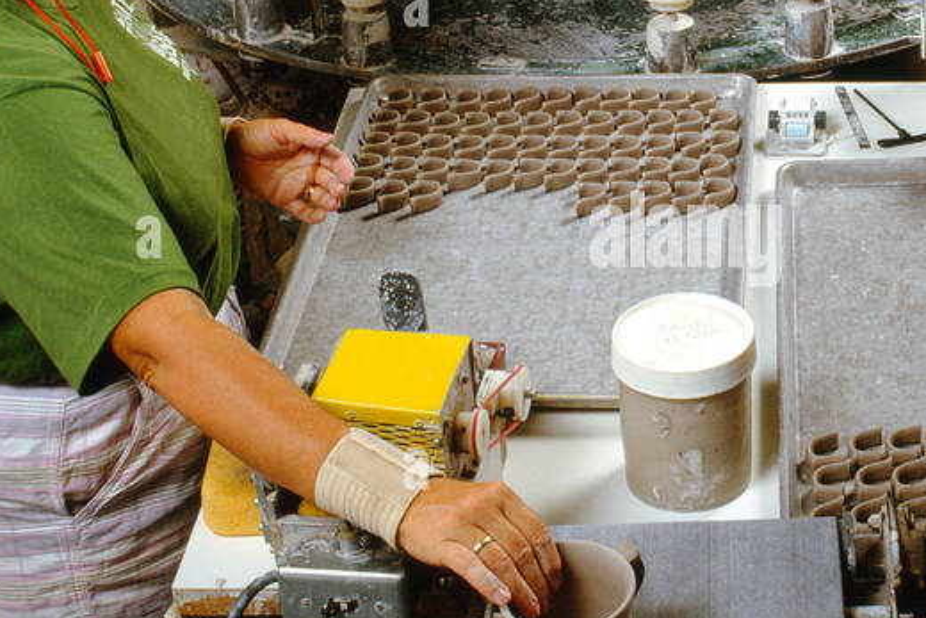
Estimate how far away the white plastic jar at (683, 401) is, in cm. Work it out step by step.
Edge pixels: (686, 291), (686, 512)
Actual size: about 25.3 cm
Apparent size = 512 - 291 = 221 px
Focal length: about 1900 px
Depth = focal length * actual size / apparent size = 1900 * 25.3 / 221 = 217.5 cm
